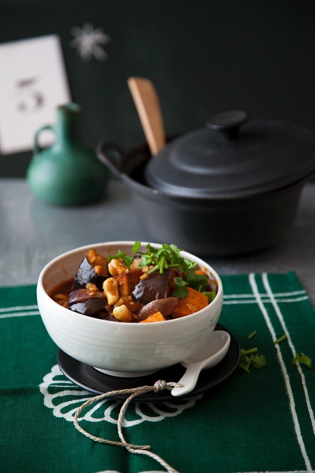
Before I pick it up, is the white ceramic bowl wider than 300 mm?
no
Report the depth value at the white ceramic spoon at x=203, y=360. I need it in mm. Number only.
676
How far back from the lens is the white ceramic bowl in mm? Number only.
631
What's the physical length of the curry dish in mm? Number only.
141
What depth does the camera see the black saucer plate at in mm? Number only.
681
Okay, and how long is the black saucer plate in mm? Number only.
139
